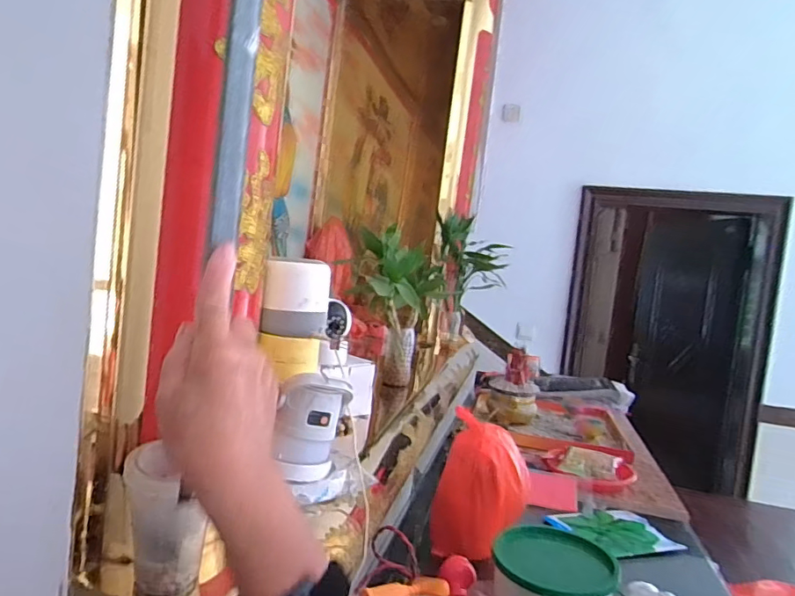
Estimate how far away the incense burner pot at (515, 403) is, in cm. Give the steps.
Edges: (504, 375), (504, 425)
Physical size ≈ 13.7 cm
Apparent size = 425 - 375 = 50 px
Focal length ≈ 510 px
Distance from the camera = focal length × physical size / apparent size = 510 × 13.7 / 50 = 139.7 cm
